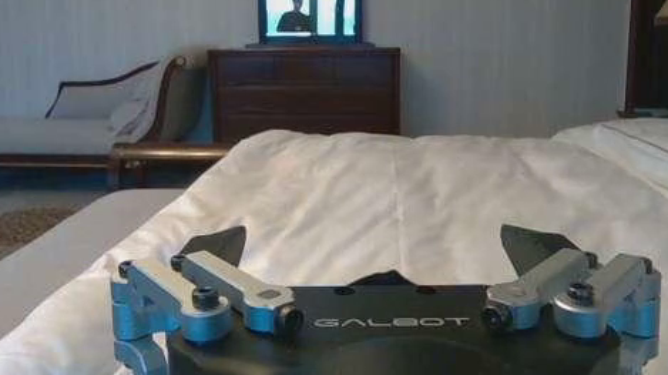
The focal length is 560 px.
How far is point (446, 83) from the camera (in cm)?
381.7
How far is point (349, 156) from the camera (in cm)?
151.1
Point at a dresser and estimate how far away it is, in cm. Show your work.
Pixel: (324, 90)
Endpoints: (213, 96), (398, 86)
Span in pixels = sqrt((398 - 213)**2 + (96 - 86)**2) = 185 px
Physical span ~ 111.5 cm
Distance = focal length * physical span / span in pixels = 560 * 111.5 / 185 = 337.5 cm
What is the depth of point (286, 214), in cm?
108.0
